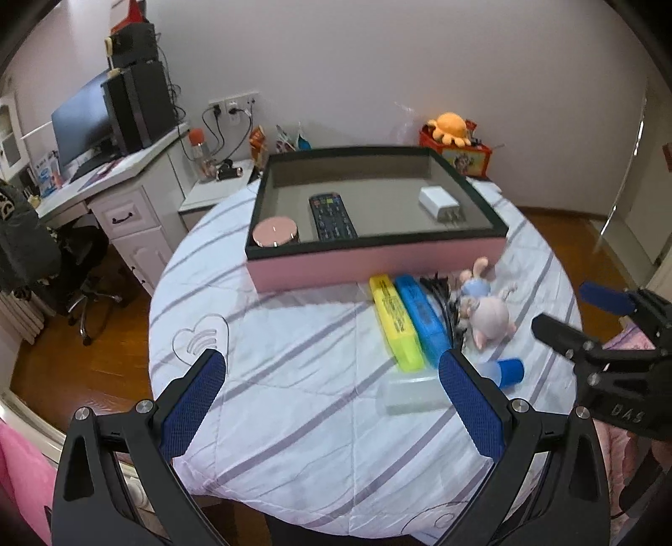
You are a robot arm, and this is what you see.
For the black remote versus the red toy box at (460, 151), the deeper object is the red toy box.
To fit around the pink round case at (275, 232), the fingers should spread four centimetres.
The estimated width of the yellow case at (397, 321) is three centimetres.
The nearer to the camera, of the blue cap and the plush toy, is the blue cap.
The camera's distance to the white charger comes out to thirty-one centimetres.
